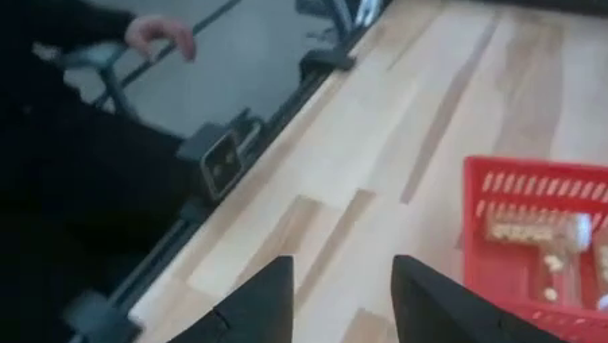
Range to point (517, 178)?
[A] 1985 millimetres
[B] 1063 millimetres
[C] 305 millimetres
[D] 569 millimetres
-> C
Distance of point (236, 151) from the lens?
[A] 149 millimetres
[B] 236 millimetres
[C] 373 millimetres
-> C
What's the distance to point (605, 39) from the camera position?
[A] 510 millimetres
[B] 863 millimetres
[C] 1462 millimetres
[D] 2475 millimetres
-> A
What distance separates point (330, 328) from the camera?
[A] 447 millimetres
[B] 118 millimetres
[C] 287 millimetres
[D] 184 millimetres
-> C
Distance from camera: which is greater, point (552, 120) or point (570, 255)?
[A] point (570, 255)
[B] point (552, 120)
-> B
Determine whether point (237, 241) is located at a distance greater than 700 millimetres from the camera.
[A] No
[B] Yes
-> A
